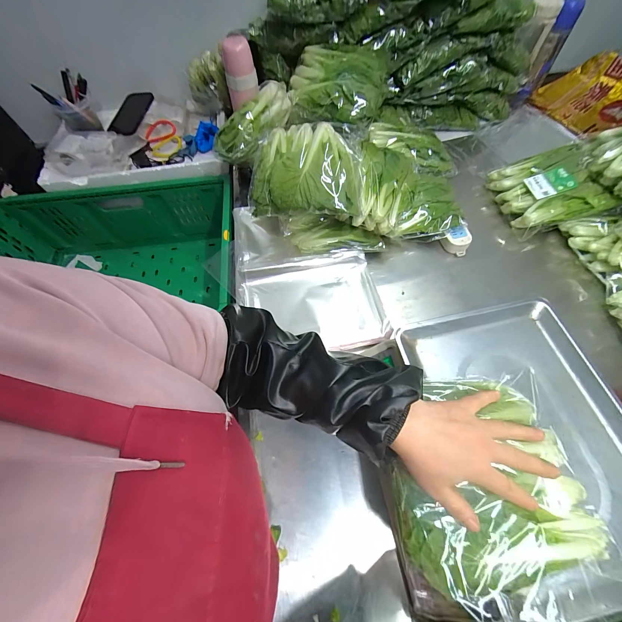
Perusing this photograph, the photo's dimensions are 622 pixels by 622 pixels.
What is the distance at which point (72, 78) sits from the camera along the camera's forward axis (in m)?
0.701

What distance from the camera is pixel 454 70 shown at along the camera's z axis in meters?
0.678

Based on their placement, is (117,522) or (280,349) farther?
(280,349)

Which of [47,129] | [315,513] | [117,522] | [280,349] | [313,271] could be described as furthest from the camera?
[47,129]

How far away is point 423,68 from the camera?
0.667 metres

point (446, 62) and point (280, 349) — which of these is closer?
point (280, 349)

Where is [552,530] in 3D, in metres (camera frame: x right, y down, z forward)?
(0.235, 0.214, 0.283)

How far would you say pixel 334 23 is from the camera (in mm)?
624

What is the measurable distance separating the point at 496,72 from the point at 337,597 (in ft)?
3.563

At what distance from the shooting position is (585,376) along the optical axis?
1.283ft

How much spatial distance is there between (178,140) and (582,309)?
1005mm

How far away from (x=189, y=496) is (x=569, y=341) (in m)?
0.508

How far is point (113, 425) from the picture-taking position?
7.28 inches

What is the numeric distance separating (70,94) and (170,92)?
0.229 metres

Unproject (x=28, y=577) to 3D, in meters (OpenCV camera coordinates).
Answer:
(-0.130, 0.122, 0.133)

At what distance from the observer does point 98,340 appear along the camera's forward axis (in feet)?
0.639

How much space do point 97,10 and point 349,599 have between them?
47.15 inches

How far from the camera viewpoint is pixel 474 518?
0.919 feet

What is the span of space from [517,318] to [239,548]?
0.448 m

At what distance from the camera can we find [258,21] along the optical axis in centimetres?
67.6

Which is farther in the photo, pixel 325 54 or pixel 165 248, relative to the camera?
pixel 165 248

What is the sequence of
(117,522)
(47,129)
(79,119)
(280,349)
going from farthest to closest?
(47,129) → (79,119) → (280,349) → (117,522)

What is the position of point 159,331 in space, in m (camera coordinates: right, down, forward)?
(-0.129, 0.017, 0.248)
